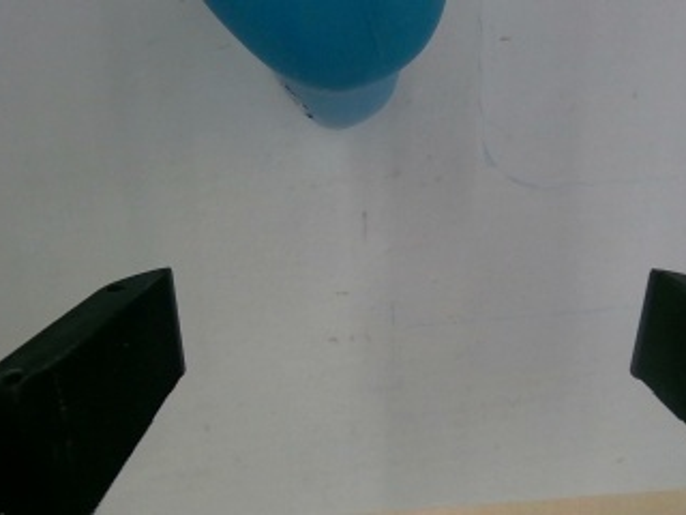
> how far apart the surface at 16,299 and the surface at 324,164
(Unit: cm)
18.3 centimetres
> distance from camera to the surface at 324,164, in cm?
24.2 centimetres
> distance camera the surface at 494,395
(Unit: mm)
269 millimetres
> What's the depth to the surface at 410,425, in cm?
27.3 centimetres
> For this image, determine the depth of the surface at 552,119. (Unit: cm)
23.6 centimetres
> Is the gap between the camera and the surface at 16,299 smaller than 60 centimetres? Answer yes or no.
yes
